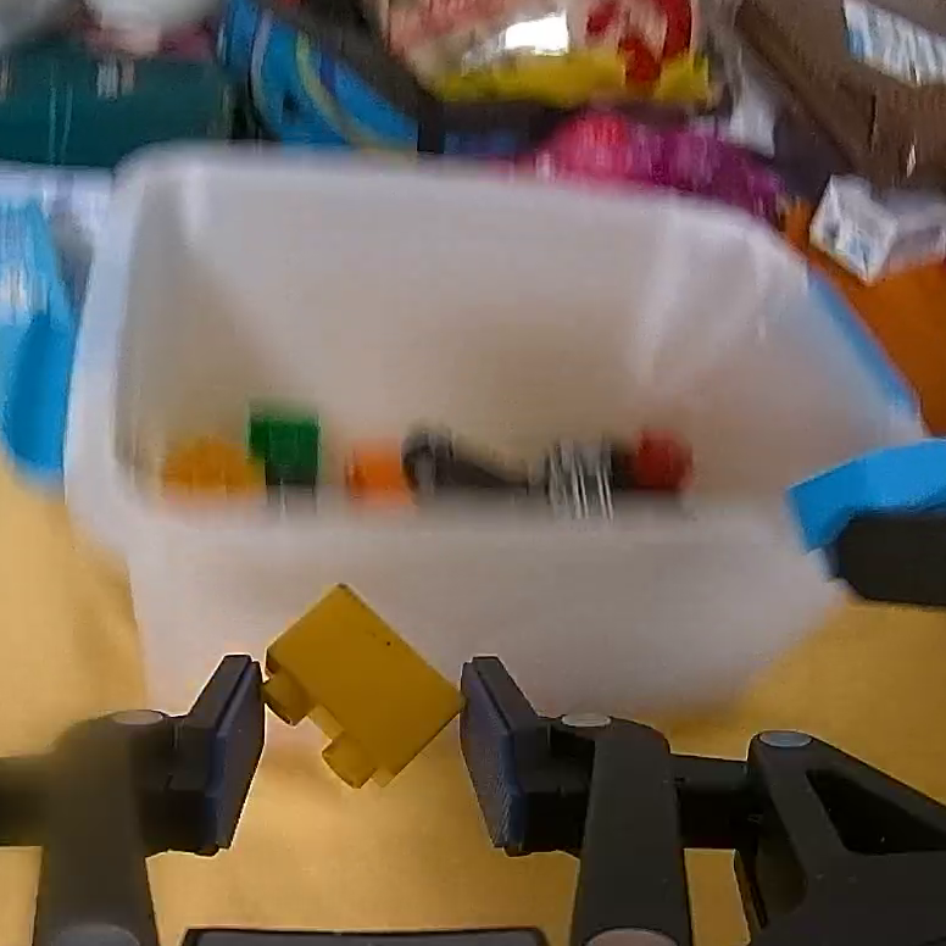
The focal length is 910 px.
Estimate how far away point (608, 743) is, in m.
0.099
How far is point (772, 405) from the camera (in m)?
0.352
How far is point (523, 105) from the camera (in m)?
0.541
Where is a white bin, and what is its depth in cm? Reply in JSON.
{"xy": [460, 572], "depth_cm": 23.6}
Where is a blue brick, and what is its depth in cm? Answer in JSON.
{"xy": [880, 493], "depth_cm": 17.7}
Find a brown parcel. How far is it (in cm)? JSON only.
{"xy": [923, 96], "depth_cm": 43.5}
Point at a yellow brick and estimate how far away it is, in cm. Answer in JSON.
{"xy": [362, 688], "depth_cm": 14.7}
